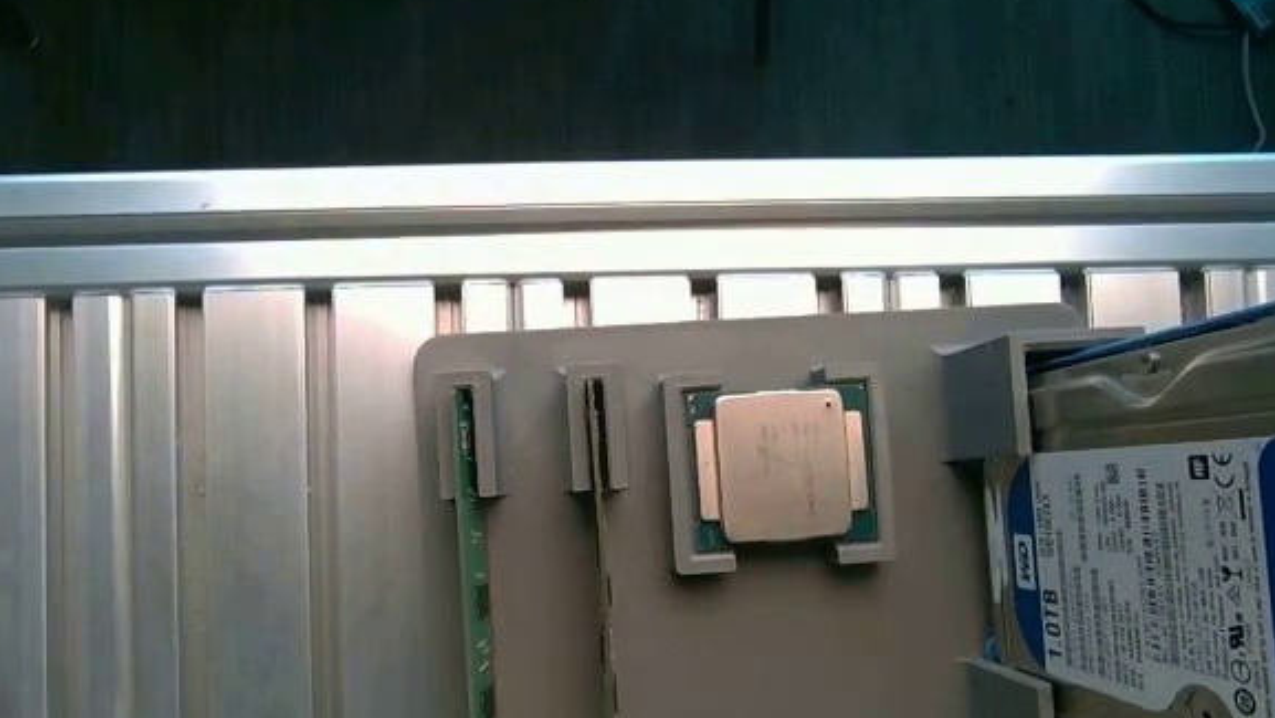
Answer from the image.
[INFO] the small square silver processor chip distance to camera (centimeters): 24.9
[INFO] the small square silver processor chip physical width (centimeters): 3.7
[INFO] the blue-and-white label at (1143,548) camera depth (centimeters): 19.1
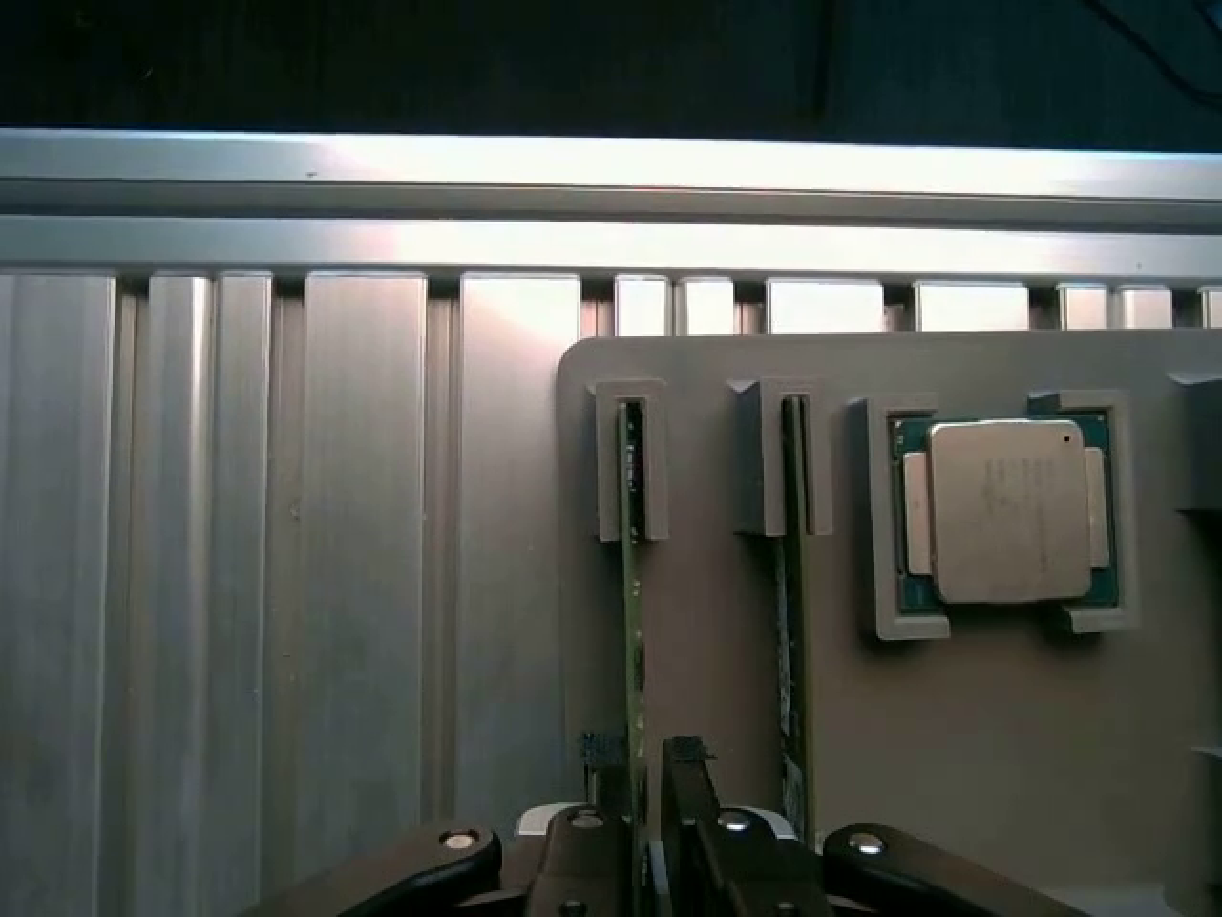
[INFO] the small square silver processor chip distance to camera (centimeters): 17.5
